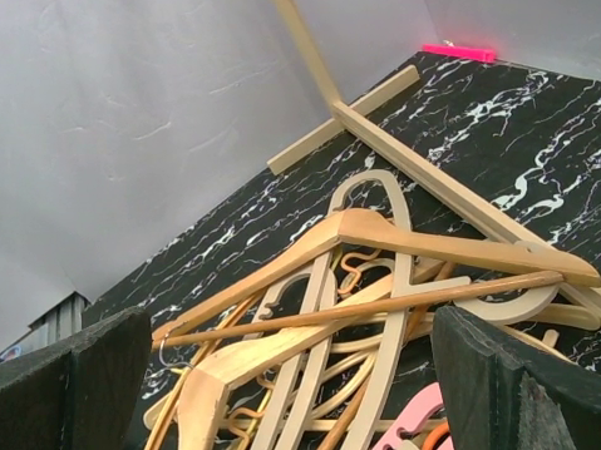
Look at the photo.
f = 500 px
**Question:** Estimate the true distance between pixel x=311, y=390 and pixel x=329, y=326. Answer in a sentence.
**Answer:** The distance of pixel x=311, y=390 from pixel x=329, y=326 is about 5.7 cm.

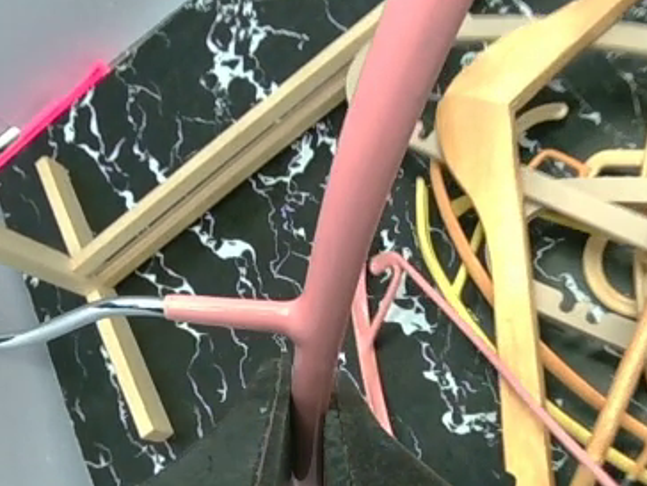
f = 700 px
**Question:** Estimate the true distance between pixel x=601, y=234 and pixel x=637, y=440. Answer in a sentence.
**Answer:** The distance of pixel x=601, y=234 from pixel x=637, y=440 is about 10.9 cm.

